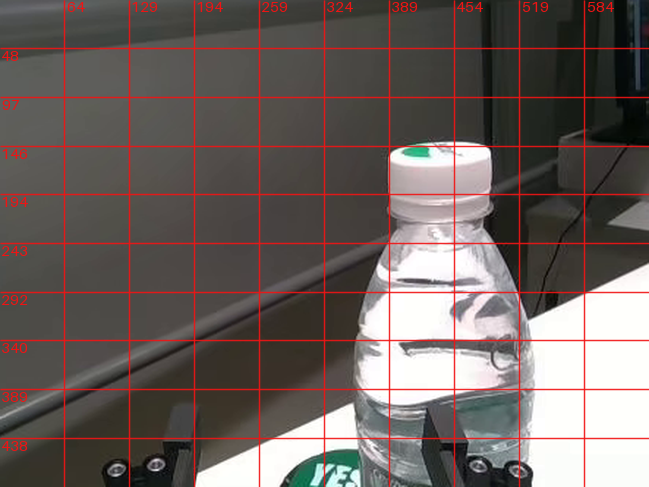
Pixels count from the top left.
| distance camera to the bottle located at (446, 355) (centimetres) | 18.3 |
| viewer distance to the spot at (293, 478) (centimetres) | 31.7 |
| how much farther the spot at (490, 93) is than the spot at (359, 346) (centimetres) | 109.0 |
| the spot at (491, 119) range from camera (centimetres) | 131.5 |
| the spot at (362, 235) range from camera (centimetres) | 108.1 |
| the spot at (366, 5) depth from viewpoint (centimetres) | 71.2 |
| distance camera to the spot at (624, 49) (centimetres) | 81.9 |
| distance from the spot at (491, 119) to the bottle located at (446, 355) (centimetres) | 122.0 |
